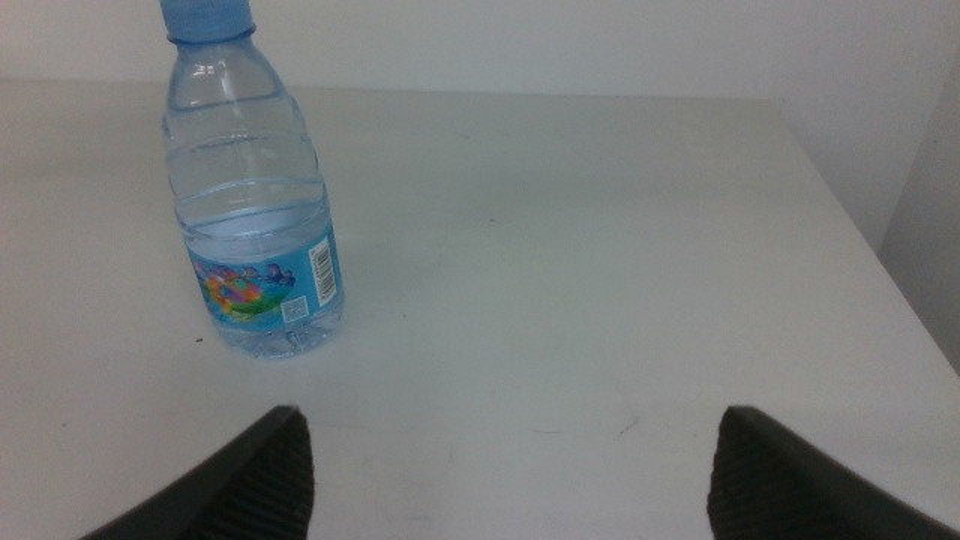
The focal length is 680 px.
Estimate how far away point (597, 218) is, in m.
0.448
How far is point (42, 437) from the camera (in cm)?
29.6
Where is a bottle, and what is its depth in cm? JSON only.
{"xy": [251, 203], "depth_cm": 28.6}
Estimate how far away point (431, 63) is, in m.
0.613
